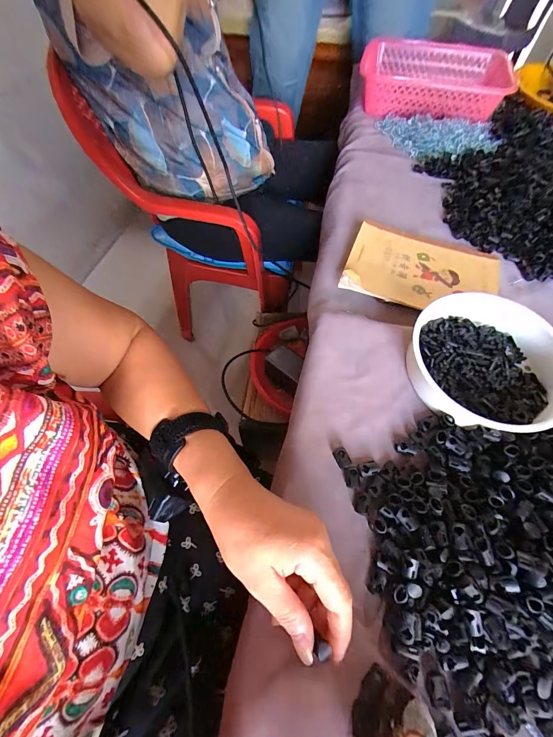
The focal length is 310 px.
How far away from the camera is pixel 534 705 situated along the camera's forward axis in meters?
0.22

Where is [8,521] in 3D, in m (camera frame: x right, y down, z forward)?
(-0.145, 0.083, 0.167)

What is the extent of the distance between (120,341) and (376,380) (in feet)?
0.89

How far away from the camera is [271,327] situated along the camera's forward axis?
0.66 metres

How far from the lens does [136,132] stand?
0.53 m

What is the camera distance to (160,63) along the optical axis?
0.34 metres

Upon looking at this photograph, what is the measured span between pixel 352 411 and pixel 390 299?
18.0cm

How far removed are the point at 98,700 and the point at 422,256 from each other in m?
0.59

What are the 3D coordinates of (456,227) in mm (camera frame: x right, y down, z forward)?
(292, -227, 501)

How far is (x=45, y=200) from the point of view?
1068 millimetres

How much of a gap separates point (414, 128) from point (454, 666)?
80.7cm

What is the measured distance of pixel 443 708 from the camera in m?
0.23

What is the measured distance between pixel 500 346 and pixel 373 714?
36.7cm

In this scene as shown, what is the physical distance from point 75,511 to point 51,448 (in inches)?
1.65

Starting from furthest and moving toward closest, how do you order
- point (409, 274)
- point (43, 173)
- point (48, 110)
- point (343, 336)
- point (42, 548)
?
point (43, 173) → point (48, 110) → point (409, 274) → point (343, 336) → point (42, 548)

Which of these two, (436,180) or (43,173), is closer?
(436,180)

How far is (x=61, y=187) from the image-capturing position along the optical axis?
1.03m

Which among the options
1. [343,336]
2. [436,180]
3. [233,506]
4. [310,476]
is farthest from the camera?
[436,180]

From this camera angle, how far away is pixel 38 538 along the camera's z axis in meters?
0.17

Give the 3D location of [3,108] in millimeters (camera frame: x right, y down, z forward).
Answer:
(-761, -725, 865)

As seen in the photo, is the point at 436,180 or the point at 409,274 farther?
the point at 436,180

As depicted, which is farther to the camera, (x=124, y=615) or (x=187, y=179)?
(x=187, y=179)

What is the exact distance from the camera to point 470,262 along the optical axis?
0.46 meters
